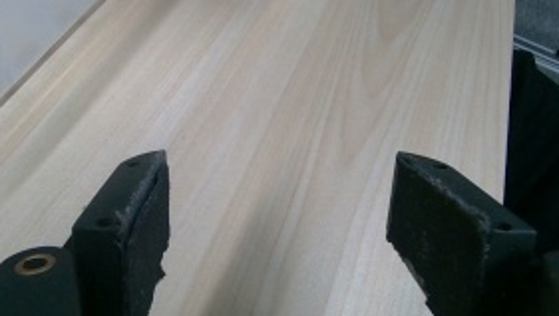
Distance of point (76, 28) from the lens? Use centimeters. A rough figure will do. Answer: 19
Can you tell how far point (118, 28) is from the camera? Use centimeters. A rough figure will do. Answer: 20
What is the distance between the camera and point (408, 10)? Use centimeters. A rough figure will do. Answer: 25
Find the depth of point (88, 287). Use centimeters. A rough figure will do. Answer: 7
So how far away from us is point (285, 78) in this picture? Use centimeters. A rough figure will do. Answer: 20
